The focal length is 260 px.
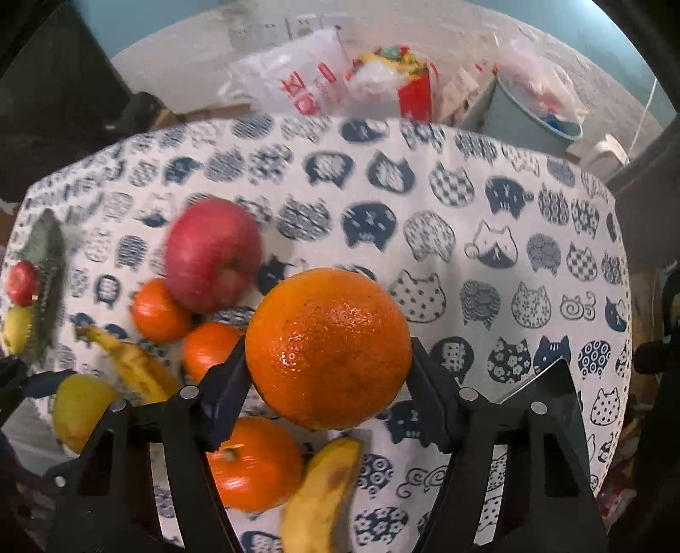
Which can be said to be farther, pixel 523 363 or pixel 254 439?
pixel 523 363

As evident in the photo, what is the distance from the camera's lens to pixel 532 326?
0.514 ft

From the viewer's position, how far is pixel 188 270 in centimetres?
13.2

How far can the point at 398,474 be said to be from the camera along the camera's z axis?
138 mm

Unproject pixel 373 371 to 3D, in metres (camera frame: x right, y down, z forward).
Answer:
(0.015, 0.033, 0.083)

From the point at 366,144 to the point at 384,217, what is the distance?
63mm

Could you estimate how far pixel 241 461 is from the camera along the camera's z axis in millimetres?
106

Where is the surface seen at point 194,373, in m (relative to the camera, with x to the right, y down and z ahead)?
(-0.085, 0.062, 0.142)

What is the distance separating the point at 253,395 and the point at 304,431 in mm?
45

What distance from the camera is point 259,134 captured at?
0.671 ft

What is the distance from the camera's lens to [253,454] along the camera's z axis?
110 millimetres

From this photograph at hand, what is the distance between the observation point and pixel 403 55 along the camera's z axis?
0.423 meters

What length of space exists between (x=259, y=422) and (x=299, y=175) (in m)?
0.179

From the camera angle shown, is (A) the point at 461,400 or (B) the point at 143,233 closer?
(A) the point at 461,400

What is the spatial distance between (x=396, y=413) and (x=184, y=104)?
3.531 feet

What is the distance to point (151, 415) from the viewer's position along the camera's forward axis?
60mm

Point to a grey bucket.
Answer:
(529, 118)

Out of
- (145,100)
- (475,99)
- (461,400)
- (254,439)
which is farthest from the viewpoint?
(145,100)
